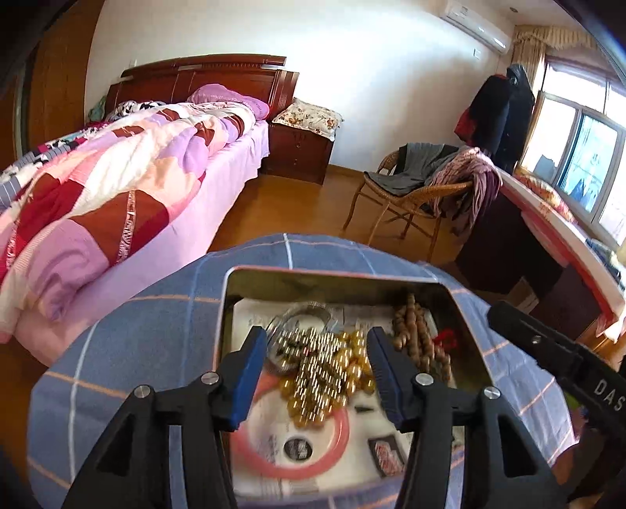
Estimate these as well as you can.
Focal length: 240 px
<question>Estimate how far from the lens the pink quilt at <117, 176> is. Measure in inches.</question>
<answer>17.1 inches.</answer>
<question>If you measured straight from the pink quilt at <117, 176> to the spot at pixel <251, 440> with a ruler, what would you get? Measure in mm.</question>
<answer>671 millimetres.</answer>
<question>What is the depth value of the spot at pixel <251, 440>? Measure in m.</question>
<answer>0.121 metres.</answer>
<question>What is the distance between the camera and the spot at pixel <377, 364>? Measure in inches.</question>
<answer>3.8 inches.</answer>
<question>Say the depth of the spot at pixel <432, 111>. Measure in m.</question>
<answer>1.789 metres.</answer>
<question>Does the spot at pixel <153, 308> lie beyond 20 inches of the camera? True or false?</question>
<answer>False.</answer>
